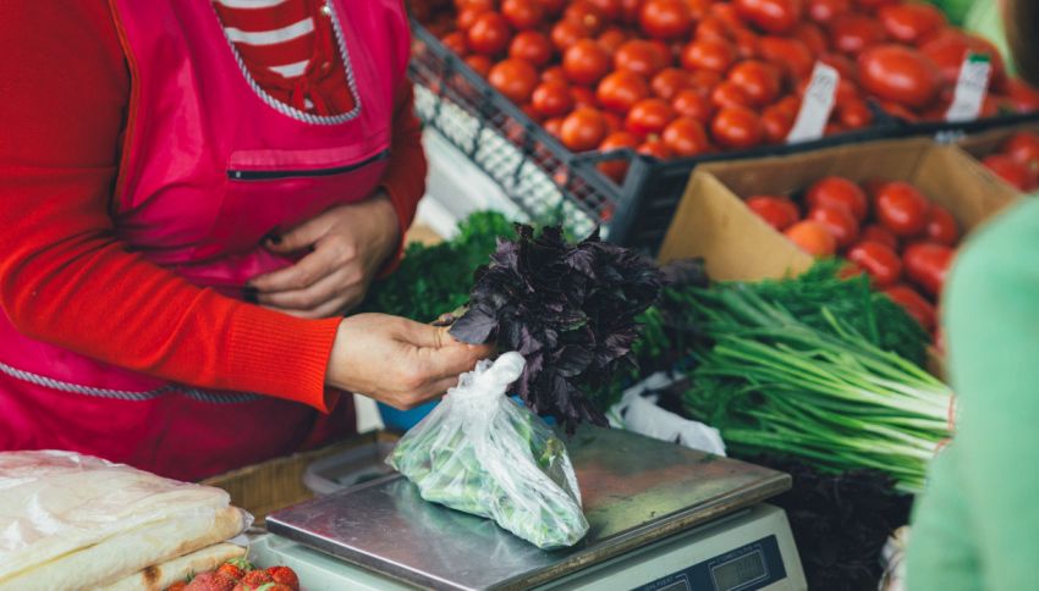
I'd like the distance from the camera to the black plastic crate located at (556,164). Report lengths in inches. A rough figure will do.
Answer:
70 inches
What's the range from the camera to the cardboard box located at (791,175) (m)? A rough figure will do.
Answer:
1.80 metres
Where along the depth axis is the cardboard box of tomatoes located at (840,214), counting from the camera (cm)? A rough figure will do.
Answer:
177 centimetres
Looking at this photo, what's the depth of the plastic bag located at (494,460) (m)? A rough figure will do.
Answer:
1.15 metres
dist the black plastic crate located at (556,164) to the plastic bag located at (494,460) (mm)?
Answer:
671 millimetres
